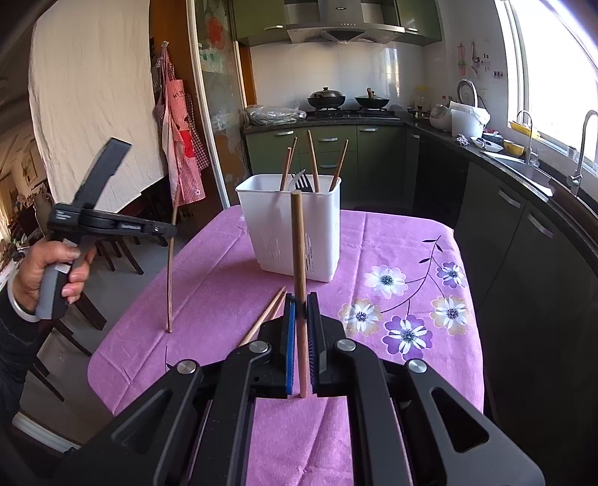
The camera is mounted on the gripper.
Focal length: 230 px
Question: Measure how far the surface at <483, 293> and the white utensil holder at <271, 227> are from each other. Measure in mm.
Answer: 971 millimeters

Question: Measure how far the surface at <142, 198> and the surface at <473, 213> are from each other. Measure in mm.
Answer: 2241 millimeters

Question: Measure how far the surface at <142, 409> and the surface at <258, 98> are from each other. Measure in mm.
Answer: 2393 millimeters

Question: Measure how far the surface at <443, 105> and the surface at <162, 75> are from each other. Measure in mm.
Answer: 2124 millimeters

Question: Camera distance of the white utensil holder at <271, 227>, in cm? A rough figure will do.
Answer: 33 centimeters

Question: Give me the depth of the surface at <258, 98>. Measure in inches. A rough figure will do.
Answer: 74 inches

